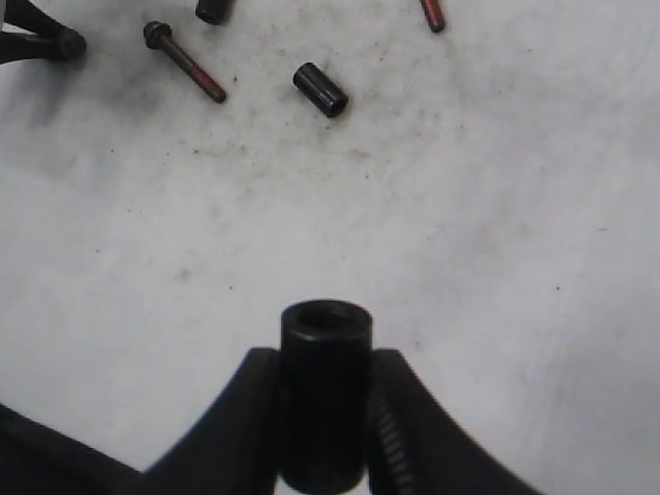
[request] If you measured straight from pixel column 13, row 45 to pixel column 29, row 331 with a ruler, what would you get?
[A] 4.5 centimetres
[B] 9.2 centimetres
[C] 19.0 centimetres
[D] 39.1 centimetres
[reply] C
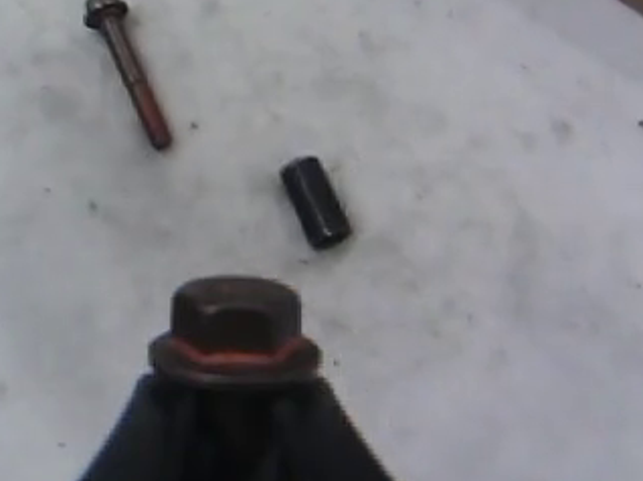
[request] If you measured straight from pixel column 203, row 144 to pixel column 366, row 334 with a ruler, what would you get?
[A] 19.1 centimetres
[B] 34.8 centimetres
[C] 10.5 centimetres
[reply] C
